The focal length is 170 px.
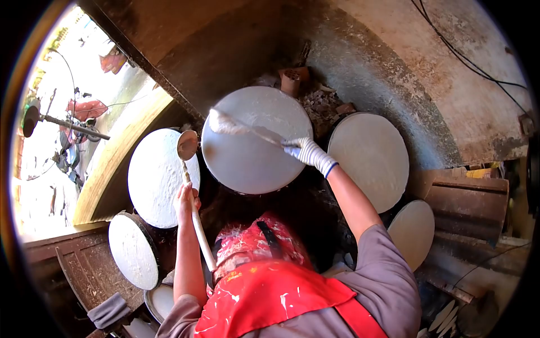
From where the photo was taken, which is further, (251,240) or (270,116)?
(270,116)

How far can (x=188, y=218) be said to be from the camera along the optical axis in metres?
0.37

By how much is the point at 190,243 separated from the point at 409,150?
0.99 m

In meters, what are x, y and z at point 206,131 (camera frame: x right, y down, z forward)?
(-0.242, -0.146, 0.545)

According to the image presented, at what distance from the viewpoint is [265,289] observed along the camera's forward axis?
0.22m

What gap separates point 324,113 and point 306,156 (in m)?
0.56

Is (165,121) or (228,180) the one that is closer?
(228,180)

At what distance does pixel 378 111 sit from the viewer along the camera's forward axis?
2.350 ft

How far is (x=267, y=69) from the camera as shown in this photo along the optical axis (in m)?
0.94

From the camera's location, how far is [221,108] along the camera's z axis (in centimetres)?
54.3

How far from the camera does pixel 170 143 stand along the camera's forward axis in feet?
1.81

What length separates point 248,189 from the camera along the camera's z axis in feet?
1.76

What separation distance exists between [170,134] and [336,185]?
0.60 meters

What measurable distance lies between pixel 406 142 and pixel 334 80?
512 mm

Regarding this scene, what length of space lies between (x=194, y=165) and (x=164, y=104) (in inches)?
27.50

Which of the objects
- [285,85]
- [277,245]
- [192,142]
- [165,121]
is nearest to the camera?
[277,245]

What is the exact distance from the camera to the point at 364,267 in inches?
9.89

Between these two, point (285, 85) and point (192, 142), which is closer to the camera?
point (192, 142)

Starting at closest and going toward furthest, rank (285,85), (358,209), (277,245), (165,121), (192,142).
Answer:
(358,209), (277,245), (192,142), (285,85), (165,121)

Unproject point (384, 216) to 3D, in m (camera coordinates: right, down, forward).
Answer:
(0.433, 0.170, 0.585)

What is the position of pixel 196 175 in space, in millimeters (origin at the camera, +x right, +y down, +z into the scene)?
(-275, 3, 544)

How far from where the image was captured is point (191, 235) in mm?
351

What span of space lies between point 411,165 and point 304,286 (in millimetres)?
897
